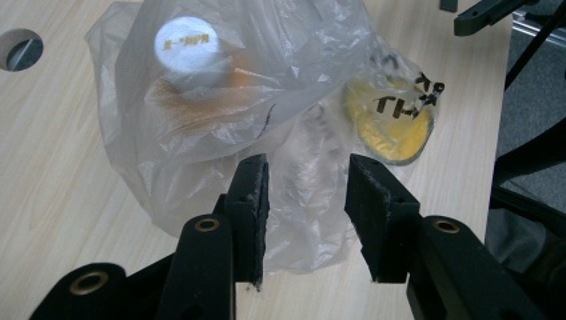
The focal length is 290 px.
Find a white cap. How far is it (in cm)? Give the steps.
Pixel: (187, 48)
Edge pixels: (176, 19), (202, 86)
Size in the image = sqrt((202 - 176)**2 + (86 - 19)**2) = 72 px
Real size ~ 3.4 cm
Distance = focal length * real size / size in the image = 290 * 3.4 / 72 = 13.7 cm
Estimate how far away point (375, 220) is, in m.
0.082
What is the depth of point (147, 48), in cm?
13.6
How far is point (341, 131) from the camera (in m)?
0.284
